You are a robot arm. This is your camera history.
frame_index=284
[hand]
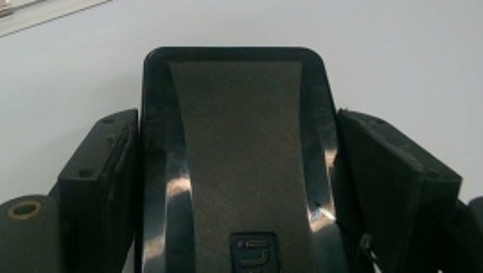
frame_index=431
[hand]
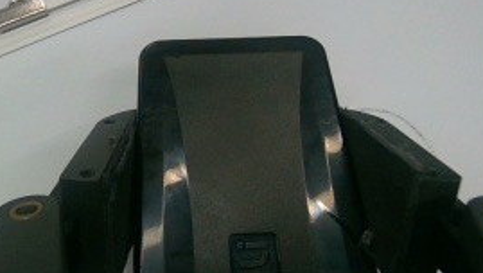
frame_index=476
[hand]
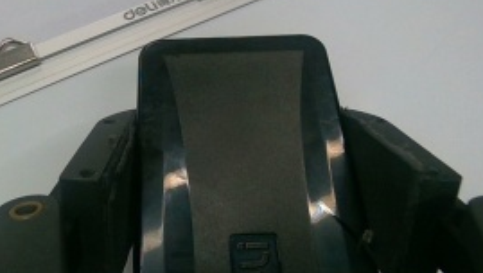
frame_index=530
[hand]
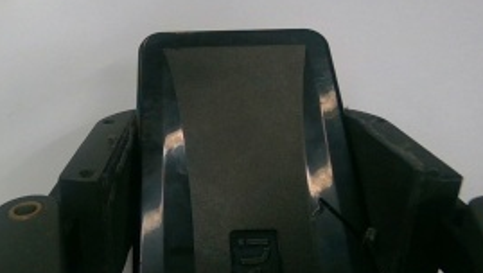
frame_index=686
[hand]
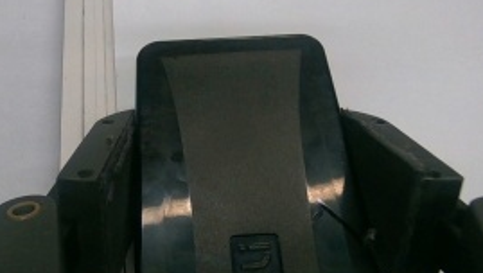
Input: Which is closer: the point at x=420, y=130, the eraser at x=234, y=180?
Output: eraser at x=234, y=180
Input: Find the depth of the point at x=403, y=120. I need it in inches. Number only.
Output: 5.7
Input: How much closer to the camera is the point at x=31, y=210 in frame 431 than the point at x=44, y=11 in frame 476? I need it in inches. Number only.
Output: 3.2
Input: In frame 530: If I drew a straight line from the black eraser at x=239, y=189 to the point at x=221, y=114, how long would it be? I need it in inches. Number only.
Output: 0.7
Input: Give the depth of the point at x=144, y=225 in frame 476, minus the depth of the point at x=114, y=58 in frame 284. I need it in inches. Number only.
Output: -2.3
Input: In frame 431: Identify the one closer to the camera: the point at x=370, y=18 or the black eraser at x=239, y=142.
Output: black eraser at x=239, y=142
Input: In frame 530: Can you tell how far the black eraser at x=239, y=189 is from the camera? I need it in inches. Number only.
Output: 3.2
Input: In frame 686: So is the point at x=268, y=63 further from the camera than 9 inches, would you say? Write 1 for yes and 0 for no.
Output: 0
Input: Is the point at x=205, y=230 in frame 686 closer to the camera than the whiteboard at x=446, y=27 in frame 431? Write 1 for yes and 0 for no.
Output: 1
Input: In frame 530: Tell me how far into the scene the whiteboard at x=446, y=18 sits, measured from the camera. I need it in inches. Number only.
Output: 6.0
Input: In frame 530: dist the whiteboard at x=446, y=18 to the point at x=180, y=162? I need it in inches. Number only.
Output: 4.8
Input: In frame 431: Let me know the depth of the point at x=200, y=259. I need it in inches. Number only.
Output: 2.9
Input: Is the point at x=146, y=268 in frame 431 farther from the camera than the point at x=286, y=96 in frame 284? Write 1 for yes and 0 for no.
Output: 0
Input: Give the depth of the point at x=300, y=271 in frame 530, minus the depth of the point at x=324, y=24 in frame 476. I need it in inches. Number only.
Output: -2.9
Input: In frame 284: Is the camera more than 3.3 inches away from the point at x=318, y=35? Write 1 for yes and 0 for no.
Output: 1
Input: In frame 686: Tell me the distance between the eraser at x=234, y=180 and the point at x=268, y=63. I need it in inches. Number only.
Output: 1.3
